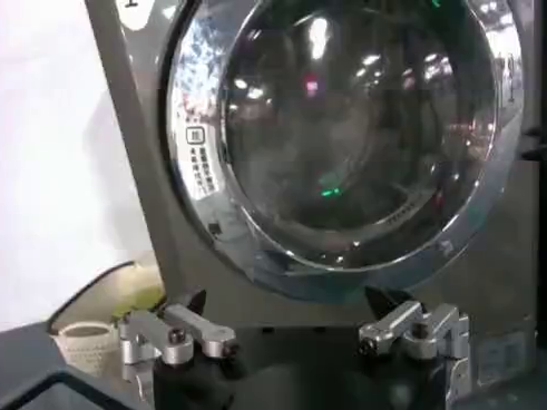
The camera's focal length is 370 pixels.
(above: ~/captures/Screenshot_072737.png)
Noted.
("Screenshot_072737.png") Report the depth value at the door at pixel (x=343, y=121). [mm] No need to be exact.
588 millimeters

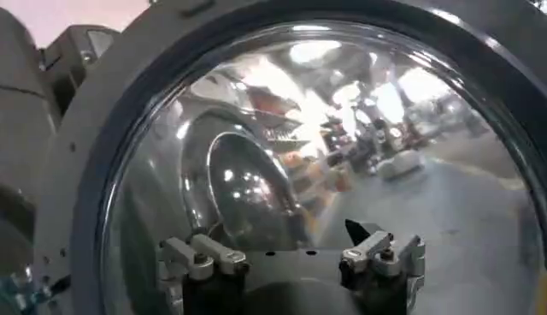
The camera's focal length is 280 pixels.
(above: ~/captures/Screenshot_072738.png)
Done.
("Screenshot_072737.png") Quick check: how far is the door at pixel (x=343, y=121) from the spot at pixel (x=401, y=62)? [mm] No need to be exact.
125 millimeters

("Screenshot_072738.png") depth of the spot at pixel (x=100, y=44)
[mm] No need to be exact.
493 millimeters

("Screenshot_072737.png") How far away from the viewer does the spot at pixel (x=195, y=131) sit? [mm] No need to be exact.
504 millimeters

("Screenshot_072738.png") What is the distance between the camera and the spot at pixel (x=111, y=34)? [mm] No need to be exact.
515 millimeters

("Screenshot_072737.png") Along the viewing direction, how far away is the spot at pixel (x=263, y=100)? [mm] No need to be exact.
557 millimeters

